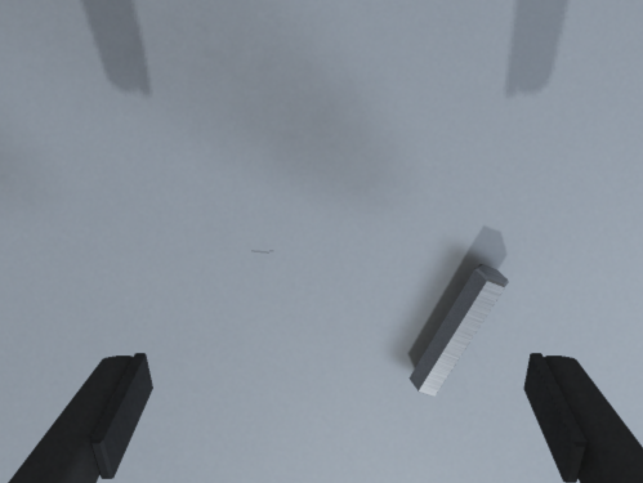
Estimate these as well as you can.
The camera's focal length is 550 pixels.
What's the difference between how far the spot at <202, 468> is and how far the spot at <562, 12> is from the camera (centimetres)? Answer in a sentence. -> The spot at <202, 468> is 6.6 cm farther back.
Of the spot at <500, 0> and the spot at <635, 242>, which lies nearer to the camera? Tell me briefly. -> The spot at <500, 0>, by the look of it.
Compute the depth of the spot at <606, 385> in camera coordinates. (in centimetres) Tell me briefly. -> About 15.6 cm from the camera.
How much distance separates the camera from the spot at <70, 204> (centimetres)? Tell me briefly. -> Depth: 13.8 cm.
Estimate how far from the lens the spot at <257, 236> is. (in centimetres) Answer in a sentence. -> Its depth is about 14.0 cm.
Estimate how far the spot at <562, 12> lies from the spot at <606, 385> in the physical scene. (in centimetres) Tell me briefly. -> Around 10.4 cm, point to point.
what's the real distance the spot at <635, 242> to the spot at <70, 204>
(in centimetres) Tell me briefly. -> Around 14.2 cm, point to point.
